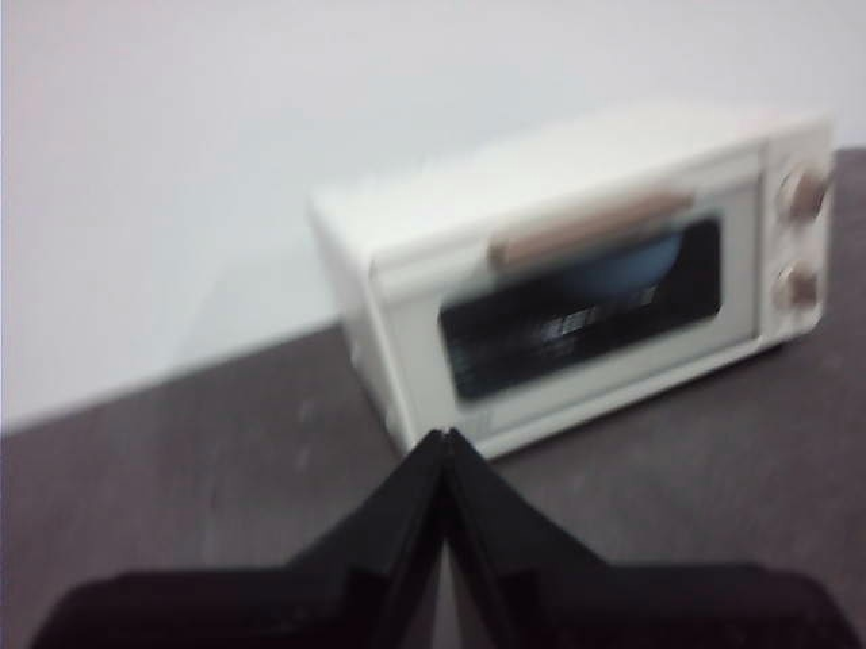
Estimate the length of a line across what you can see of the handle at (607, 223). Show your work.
True span ≈ 13.6 cm
Opposite edges: (488, 257), (693, 199)
Span in the image = √((693 − 488)² + (257 − 199)²) = 213 px
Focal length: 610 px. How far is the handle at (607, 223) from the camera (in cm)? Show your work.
Distance from the camera = focal length × true span / span in the image = 610 × 13.6 / 213 = 38.9 cm
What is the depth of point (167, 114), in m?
0.62
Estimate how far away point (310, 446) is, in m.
0.55
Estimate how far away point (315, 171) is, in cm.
68.6
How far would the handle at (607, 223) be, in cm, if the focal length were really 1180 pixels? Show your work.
Distance from the camera = focal length × true span / span in the image = 1180 × 13.6 / 213 = 75.3 cm
